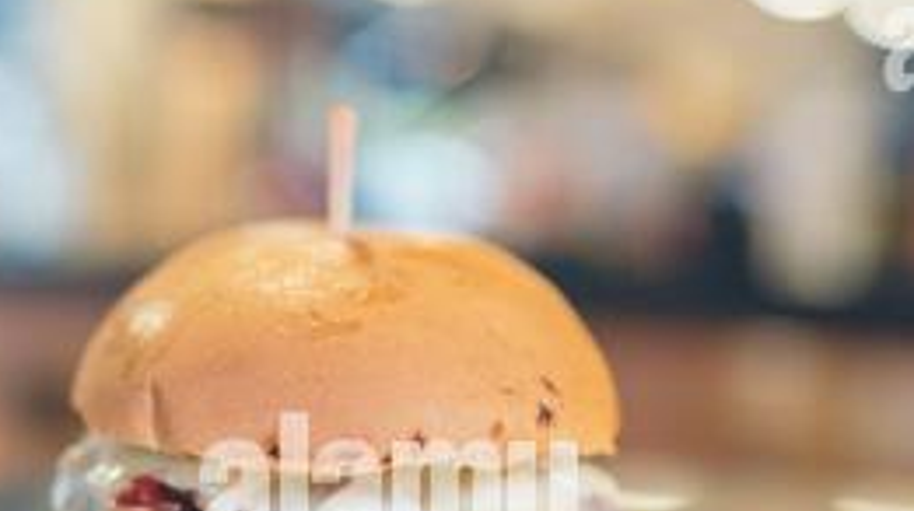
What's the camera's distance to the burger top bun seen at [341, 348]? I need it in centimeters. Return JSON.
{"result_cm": 50.3}
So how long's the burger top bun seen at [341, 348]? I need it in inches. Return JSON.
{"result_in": 3.9}
